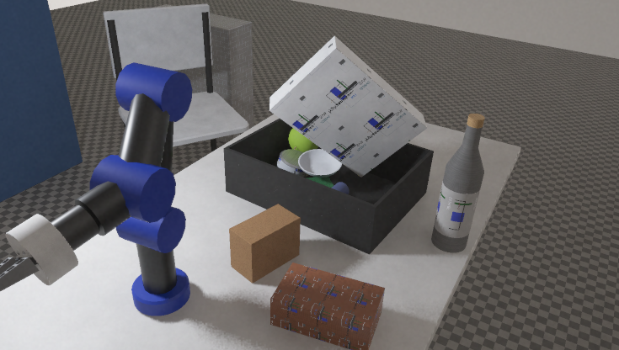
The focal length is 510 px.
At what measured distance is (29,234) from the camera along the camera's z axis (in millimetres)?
601

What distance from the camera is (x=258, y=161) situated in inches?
45.42

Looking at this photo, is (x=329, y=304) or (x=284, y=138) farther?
(x=284, y=138)

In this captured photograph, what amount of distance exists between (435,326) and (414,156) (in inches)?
18.42

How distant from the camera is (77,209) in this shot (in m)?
0.652

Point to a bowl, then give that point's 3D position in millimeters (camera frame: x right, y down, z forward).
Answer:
[318,163], at (23, -28, 1277)

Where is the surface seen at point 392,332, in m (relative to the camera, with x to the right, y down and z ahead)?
(0.145, 0.276, 0.897)

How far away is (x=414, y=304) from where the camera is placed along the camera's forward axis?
95.6 centimetres

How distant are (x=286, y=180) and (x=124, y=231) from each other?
1.268 feet

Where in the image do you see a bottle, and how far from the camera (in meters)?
[460, 191], 1.013 meters

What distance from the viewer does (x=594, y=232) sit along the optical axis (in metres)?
2.317

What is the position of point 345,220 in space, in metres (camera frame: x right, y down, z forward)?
(0.076, 0.094, 1.074)

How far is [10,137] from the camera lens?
7.548 ft

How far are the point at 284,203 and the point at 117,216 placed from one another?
52.7 cm

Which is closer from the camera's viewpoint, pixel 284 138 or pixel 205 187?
pixel 205 187

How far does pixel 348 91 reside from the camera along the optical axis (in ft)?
3.627

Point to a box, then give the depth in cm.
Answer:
(328, 307), 85.6 cm

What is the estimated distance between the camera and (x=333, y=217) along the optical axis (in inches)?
43.00

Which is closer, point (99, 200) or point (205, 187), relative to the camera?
point (99, 200)

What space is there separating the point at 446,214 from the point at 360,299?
294 millimetres
